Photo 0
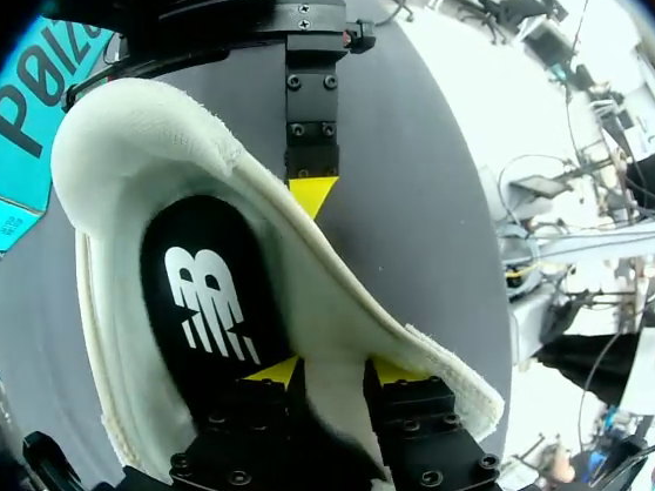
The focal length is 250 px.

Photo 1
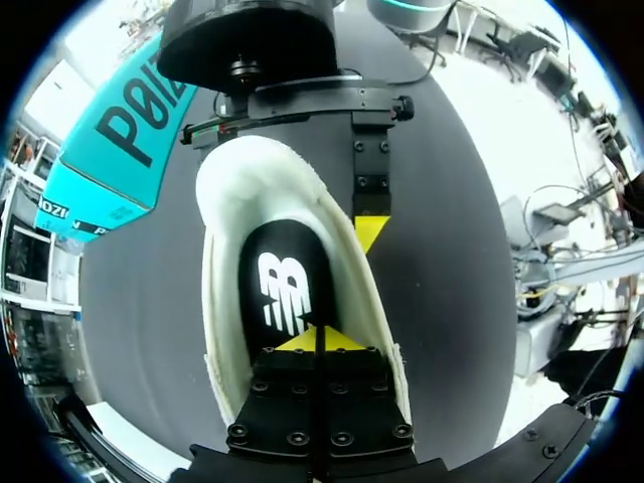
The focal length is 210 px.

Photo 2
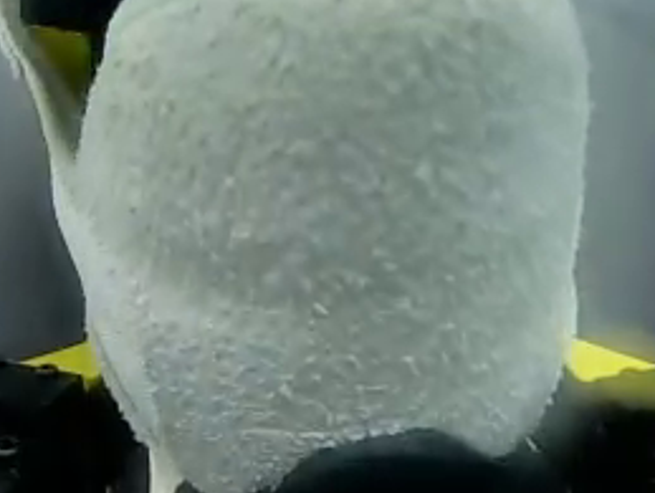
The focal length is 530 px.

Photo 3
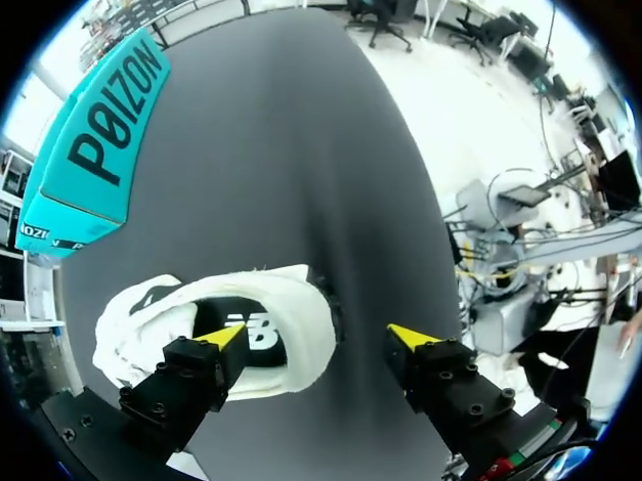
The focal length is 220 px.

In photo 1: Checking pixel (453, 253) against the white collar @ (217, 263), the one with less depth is the white collar @ (217, 263).
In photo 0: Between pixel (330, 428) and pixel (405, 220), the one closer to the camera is pixel (330, 428).
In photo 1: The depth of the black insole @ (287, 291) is 11.2 cm.
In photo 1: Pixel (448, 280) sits 15.2 cm from the camera.
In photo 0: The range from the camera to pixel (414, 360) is 8.5 cm.
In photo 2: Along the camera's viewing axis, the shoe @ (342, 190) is 5.4 cm out.
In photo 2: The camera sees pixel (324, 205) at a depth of 5.5 cm.
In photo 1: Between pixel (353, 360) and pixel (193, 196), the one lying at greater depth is pixel (193, 196).
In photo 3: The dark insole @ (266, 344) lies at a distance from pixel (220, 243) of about 11.4 cm.
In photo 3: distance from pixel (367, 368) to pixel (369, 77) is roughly 38.2 cm
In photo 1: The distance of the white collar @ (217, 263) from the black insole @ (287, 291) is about 4.1 cm.
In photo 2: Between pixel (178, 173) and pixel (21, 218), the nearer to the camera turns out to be pixel (178, 173).
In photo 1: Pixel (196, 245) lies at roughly 18.5 cm from the camera.
